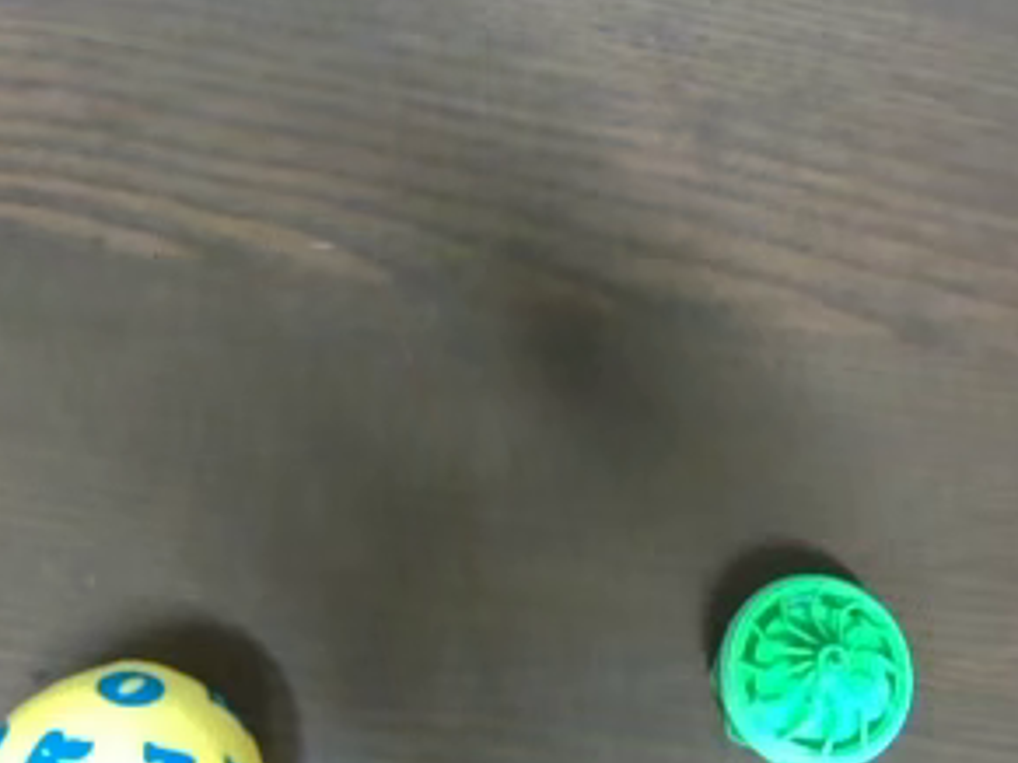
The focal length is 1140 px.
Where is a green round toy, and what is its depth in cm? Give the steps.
Position in the image: (813, 663)
Edge pixels: (715, 673), (911, 673)
Size in the image = 911 - 715 = 196 px
True size ~ 5.2 cm
Depth = focal length * true size / size in the image = 1140 * 5.2 / 196 = 30.2 cm
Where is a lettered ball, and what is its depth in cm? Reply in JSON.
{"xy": [127, 733], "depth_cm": 24.0}
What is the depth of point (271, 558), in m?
0.317
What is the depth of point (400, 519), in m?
0.326
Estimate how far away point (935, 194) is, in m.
0.393
